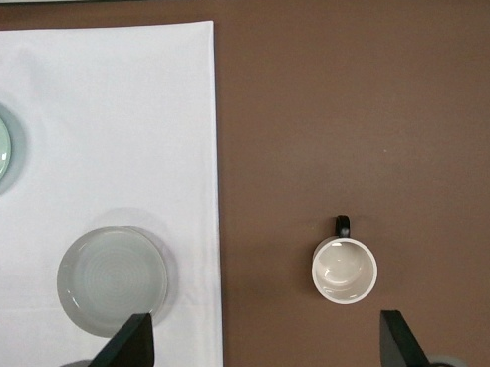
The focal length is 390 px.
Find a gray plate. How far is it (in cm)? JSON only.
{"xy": [111, 281], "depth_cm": 64.4}
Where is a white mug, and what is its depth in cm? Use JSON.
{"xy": [345, 269], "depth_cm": 63.6}
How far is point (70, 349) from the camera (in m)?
0.65
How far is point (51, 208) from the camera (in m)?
0.66
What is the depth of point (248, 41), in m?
0.66
